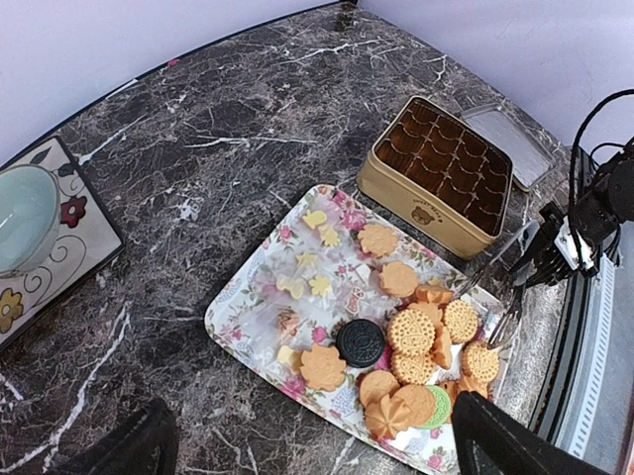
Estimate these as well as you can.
Which side would I find the flowered tray at [241, 319] on relative to my fingers, left or right?
Options: right | left
left
Looking down the gripper's axis, how far ahead of the tips is the cookie at [379, 383]?
Options: 65.0 centimetres | 7.0 centimetres | 30.9 centimetres | 14.7 centimetres
14.7 centimetres
Find the left/right offset of the cookie at [379, 383] relative to the tips of the gripper.
Options: right 6.2 centimetres | left 6.2 centimetres
right 6.2 centimetres
